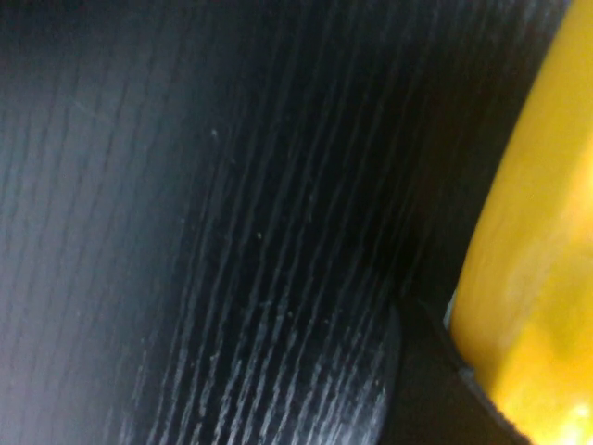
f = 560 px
What is the distance between the camera and the surface at column 388, row 283?
Options: 13.8 cm | 22.0 cm | 8.6 cm
Answer: 13.8 cm
The surface at column 176, row 359 is it farther from camera than the surface at column 177, row 82?
Options: Yes | No
Answer: Yes
Need depth of the surface at column 358, row 187 from the camera.
Options: 13.2 cm | 27.2 cm | 6.4 cm
Answer: 13.2 cm
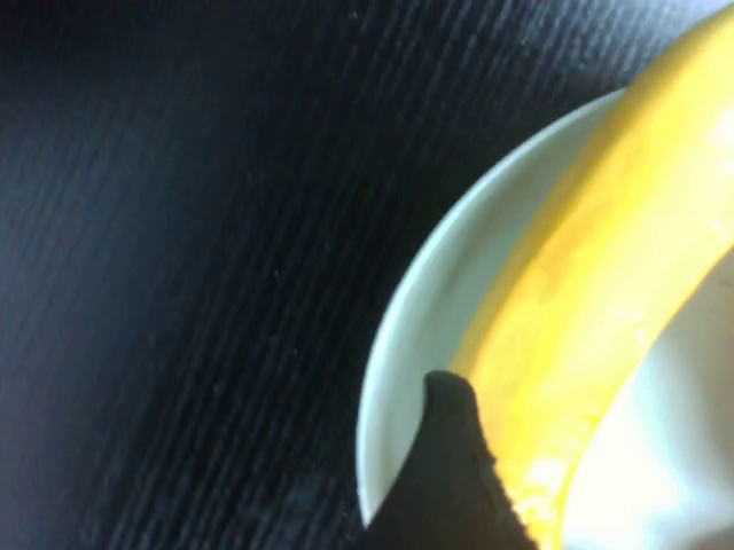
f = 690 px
What is the distance between the camera and the banana seen at column 596, row 298?
Options: 3.3 cm | 28.0 cm | 6.7 cm | 13.7 cm
Answer: 13.7 cm
The surface at column 61, row 427 is it farther from camera than the surface at column 547, row 179?
Options: Yes | No
Answer: Yes
Need depth of the surface at column 645, row 274 from the camera.
Options: 13.6 cm | 51.5 cm | 7.0 cm | 26.4 cm
Answer: 13.6 cm
